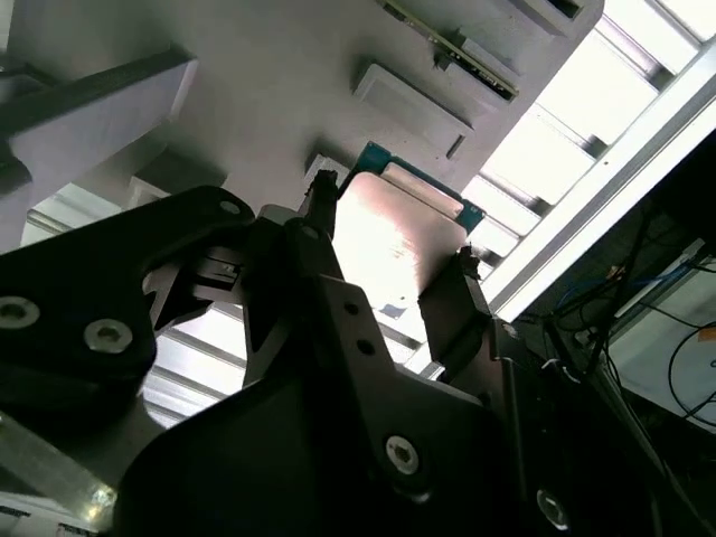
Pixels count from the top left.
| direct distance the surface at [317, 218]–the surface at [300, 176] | 5 inches |
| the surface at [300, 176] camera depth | 9 inches |
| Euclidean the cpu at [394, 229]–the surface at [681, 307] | 52 inches |
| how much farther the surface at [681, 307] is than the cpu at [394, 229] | 40 inches |
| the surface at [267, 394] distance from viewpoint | 3 inches |
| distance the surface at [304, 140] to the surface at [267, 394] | 7 inches |
